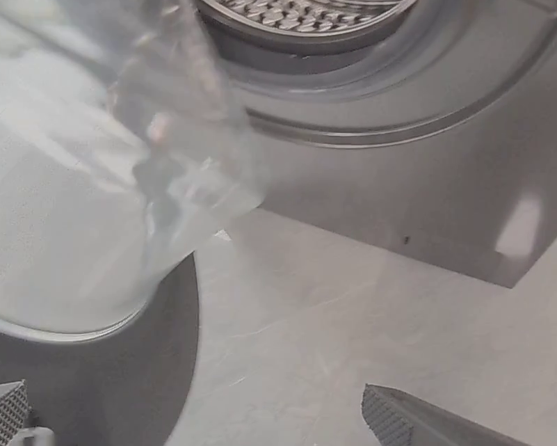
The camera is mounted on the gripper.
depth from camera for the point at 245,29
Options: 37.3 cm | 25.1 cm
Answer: 37.3 cm
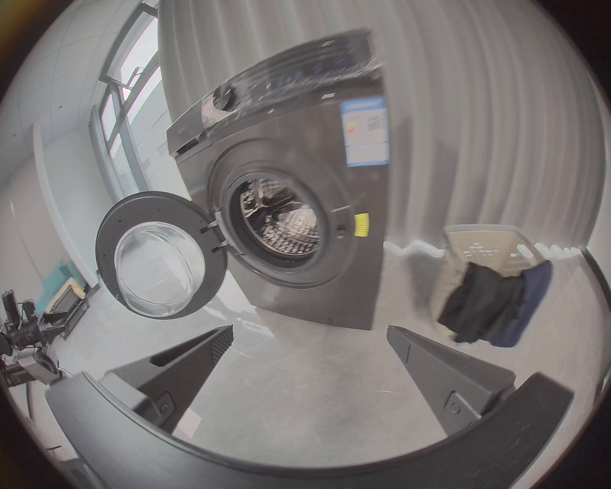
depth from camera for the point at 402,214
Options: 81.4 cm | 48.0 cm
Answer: 81.4 cm
